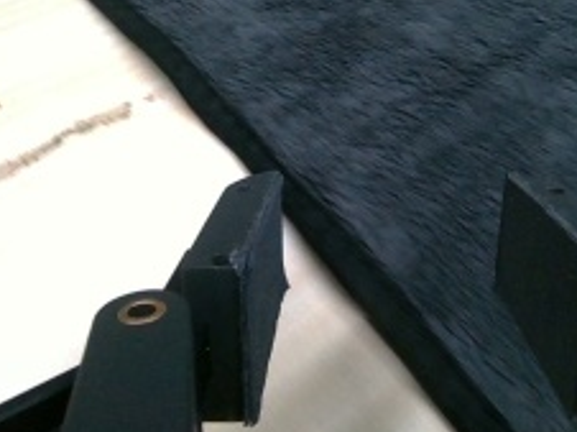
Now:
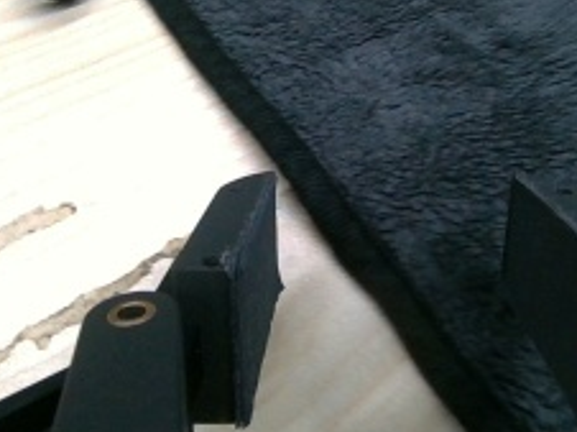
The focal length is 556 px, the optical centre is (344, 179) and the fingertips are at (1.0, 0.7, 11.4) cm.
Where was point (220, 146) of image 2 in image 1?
[115, 59]
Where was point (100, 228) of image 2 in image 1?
[24, 116]
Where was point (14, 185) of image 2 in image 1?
out of view
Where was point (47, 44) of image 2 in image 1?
out of view
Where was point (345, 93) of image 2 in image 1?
[212, 17]
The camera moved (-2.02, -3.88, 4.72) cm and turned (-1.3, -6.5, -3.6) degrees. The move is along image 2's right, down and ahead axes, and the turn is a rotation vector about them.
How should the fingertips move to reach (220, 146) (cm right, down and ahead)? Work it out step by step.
In image 1: (115, 59)
Lens distortion: small
Without the rotation = (115, 59) rotated by (1.3, 6.5, 3.6) degrees = (193, 39)
Shift in y = 39 - 146 = -107 px
Pixels from centre = 39 - 179 = -140 px
Depth = (focal length * move down - pixels from centre * move ahead) / shift = (556 * (-3.88) - (-140) * 4.72) / (-107) = (-2157.28 - (-660.8)) / (-107) = -1496.48 / (-107) = 14.0 cm
Right of the camera = (x - centre x) * depth / focal length = (220 - 344) * 14.0 / 556 = -3.1 cm
Down from the camera = (y - centre y) * depth / focal length = (146 - 179) * 14.0 / 556 = -0.8 cm
From the fingertips = (right, down, depth) - fingertips = (-3.1, -0.8, 14.0) - (1.0, 0.7, 11.4) = (-4.1, -1.5, 2.6) cm
Between the fingers? no
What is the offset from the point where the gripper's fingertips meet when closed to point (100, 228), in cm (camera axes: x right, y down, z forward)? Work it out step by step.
In image 1: (24, 116)
Lens distortion: small
Without the rotation = (24, 116) rotated by (1.3, 6.5, 3.6) degrees = (107, 90)
Shift in y = 90 - 228 = -138 px
Pixels from centre = 90 - 179 = -89 px
Depth = (focal length * move down - pixels from centre * move ahead) / shift = (556 * (-3.88) - (-89) * 4.72) / (-138) = (-2157.28 - (-420.08)) / (-138) = -1737.2 / (-138) = 12.6 cm
Right of the camera = (x - centre x) * depth / focal length = (100 - 344) * 12.6 / 556 = -5.5 cm
Down from the camera = (y - centre y) * depth / focal length = (228 - 179) * 12.6 / 556 = 1.1 cm
From the fingertips = (right, down, depth) - fingertips = (-5.5, 1.1, 12.6) - (1.0, 0.7, 11.4) = (-6.5, 0.4, 1.2) cm
Between the fingers? no
